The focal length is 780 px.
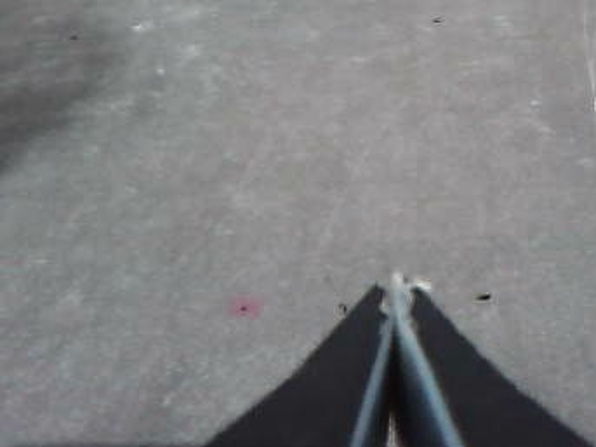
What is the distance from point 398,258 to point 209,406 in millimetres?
92

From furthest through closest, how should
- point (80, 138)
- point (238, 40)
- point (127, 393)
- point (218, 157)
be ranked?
1. point (238, 40)
2. point (80, 138)
3. point (218, 157)
4. point (127, 393)

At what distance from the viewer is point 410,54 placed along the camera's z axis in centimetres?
44.6

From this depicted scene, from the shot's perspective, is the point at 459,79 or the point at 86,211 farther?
the point at 459,79

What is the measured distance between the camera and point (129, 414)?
0.27 metres

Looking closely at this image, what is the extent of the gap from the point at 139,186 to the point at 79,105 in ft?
0.30

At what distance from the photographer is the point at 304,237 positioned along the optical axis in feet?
1.08

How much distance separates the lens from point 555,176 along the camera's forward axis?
0.34 m

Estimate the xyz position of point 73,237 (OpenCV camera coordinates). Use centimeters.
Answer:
(-9.2, 0.5, 34.6)

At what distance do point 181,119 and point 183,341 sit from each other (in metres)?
0.15

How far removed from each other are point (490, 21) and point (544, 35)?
37mm

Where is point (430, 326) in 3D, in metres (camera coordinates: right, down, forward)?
(0.019, 0.014, 0.111)

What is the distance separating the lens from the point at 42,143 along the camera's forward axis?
40.6 cm

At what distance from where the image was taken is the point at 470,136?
374 millimetres

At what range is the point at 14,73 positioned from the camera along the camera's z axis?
46.8 centimetres

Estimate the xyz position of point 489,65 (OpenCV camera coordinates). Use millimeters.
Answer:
(107, -89, 428)

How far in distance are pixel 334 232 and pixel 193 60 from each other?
0.18m

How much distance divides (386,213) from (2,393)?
15.6cm

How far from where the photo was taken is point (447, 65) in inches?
17.04

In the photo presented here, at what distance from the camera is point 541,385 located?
25.8cm

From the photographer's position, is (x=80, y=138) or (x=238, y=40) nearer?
(x=80, y=138)

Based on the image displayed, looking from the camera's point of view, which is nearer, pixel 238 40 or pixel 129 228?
pixel 129 228

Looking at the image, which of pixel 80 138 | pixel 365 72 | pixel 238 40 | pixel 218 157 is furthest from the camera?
pixel 238 40
